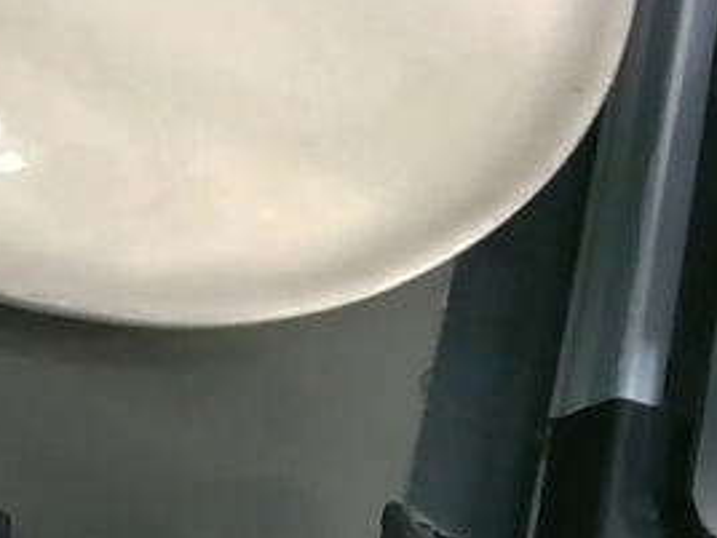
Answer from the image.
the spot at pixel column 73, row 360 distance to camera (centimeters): 16
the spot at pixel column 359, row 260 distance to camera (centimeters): 17
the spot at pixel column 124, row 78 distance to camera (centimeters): 17
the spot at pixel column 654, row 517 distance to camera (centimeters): 20
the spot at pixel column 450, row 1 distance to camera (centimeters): 20
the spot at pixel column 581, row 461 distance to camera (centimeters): 21
